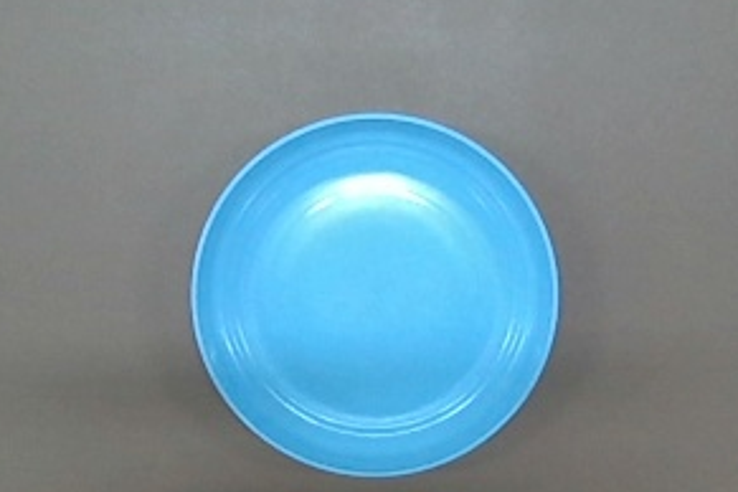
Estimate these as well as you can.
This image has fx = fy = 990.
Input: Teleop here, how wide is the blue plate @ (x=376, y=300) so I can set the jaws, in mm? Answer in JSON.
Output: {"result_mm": 199}
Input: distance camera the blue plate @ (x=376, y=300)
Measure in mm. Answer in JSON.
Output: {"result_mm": 552}
